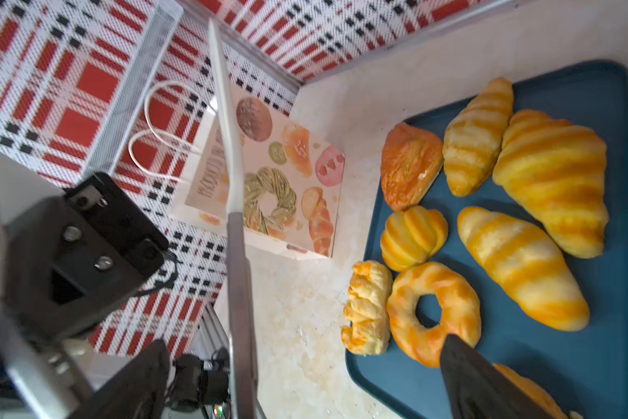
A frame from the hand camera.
Distance from the jaw tips to the tray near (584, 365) along the approach axis?
Answer:
around 7.6 cm
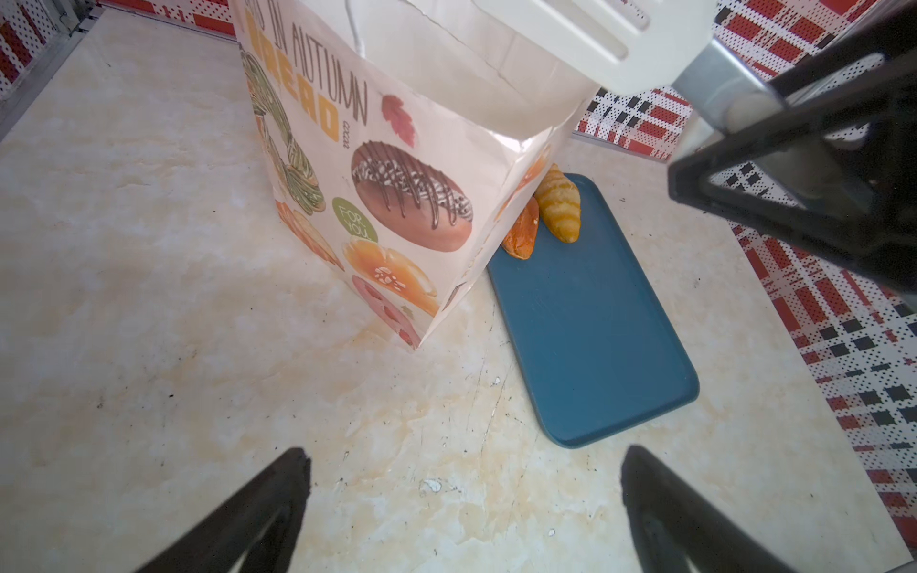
Distance from the jaw tips to the paper bag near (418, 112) along the approach axis?
Answer:
around 8.8 cm
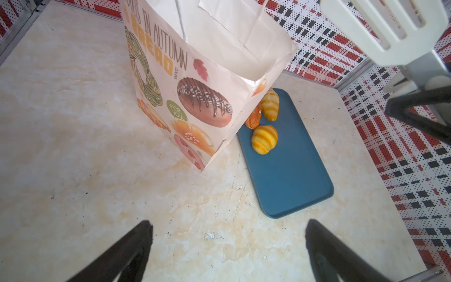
Distance from the jaw tips to the striped yellow bun near (265, 136) along the approach axis?
Answer:
around 31.1 cm
